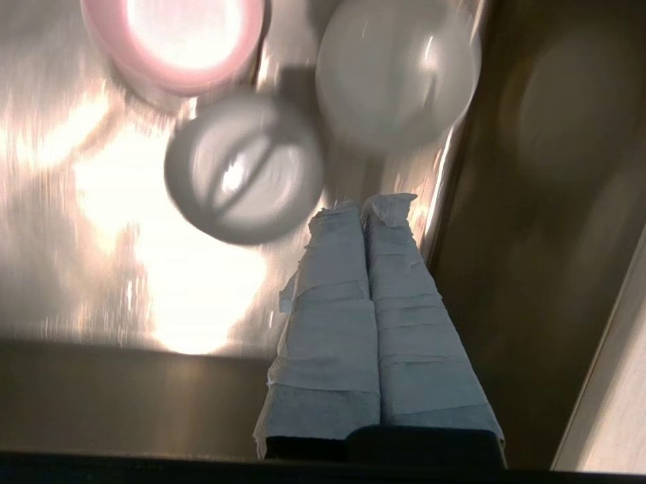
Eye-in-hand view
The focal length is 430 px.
Is it point [642, 390] or point [175, 344] that's farther from the camera? Tell me briefly. Answer: Looks like point [175, 344].
Next, the distance between point [297, 236] and the grey-white bowl near [245, 167]. Tell me briefly. Answer: roughly 74 millimetres
Say the depth of the grey-white bowl near [245, 167]. Tell me briefly. Answer: Depth: 364 millimetres.
depth of point [118, 283]
Tell me briefly. Answer: 382 millimetres or so.
the depth at point [297, 236]? Tell me briefly. Answer: Depth: 386 millimetres.
Determine the distance from point [642, 390] to point [118, 283]. Tell me briefly. Answer: approx 386 millimetres
Camera-to-point [141, 273] range? Answer in a sentence. Answer: It's roughly 383 millimetres from the lens.
Along the viewing direction, how far away is point [198, 281]? Tell me briefly. Answer: 389 millimetres or so.
